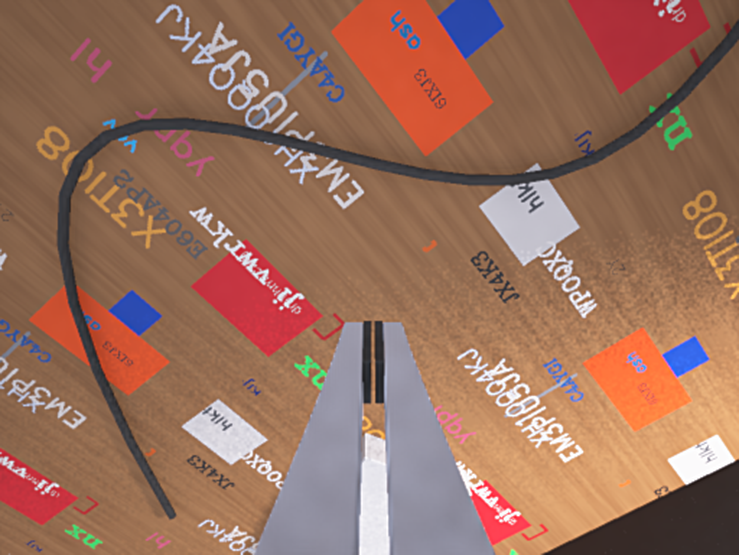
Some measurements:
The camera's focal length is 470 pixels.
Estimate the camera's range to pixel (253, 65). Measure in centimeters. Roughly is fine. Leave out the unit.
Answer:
21
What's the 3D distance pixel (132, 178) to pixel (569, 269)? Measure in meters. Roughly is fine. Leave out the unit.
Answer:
0.23
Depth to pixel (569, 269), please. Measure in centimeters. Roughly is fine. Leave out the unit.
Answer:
25
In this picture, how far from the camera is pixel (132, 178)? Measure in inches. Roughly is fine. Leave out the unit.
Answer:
9
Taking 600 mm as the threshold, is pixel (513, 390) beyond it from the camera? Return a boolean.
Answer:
false
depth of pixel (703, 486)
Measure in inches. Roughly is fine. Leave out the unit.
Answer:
21
